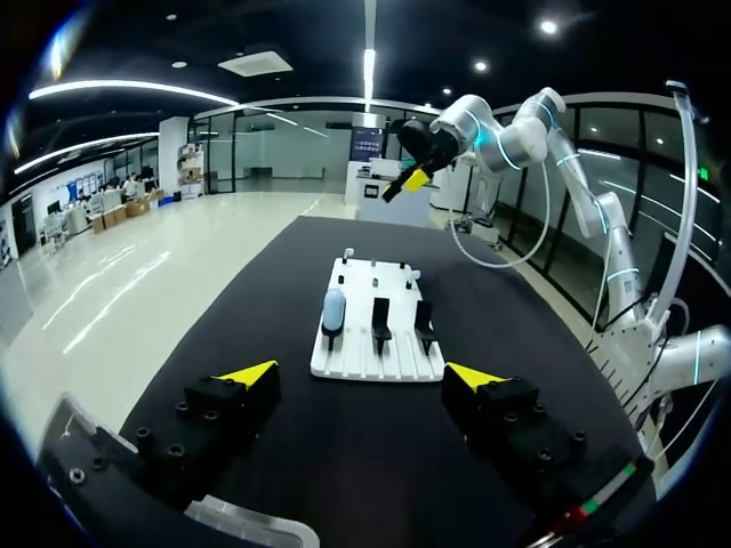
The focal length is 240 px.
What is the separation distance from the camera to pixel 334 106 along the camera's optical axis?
4020mm

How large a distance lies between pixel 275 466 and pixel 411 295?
334 millimetres

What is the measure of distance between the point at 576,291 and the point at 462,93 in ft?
12.170

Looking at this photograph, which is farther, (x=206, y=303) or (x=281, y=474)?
(x=206, y=303)

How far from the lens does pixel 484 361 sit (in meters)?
0.280

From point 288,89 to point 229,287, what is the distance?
516.8 centimetres

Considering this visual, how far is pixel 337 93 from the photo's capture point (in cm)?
383.7

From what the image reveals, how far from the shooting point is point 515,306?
0.411m

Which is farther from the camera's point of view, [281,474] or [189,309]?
[189,309]

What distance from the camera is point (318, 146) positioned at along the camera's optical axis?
4.358 meters

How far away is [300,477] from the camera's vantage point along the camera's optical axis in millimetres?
139

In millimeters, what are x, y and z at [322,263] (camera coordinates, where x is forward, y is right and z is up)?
(498, -97, 31)

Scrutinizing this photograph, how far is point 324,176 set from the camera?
4.618 m

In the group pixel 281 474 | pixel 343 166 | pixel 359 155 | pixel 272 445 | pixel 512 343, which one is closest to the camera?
pixel 281 474

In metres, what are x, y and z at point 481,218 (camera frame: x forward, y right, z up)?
(2.902, 1.502, 0.793)

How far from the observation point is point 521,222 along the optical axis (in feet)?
9.619

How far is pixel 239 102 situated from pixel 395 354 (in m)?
6.117

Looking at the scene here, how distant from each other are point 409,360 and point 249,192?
5.472m

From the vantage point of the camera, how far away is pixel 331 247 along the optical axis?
1.922 feet

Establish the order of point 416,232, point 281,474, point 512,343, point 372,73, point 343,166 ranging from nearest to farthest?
point 281,474, point 512,343, point 416,232, point 372,73, point 343,166

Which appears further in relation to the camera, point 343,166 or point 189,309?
point 343,166

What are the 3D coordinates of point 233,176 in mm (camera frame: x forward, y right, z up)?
(4533, -3100, 2328)

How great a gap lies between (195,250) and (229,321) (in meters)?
2.424
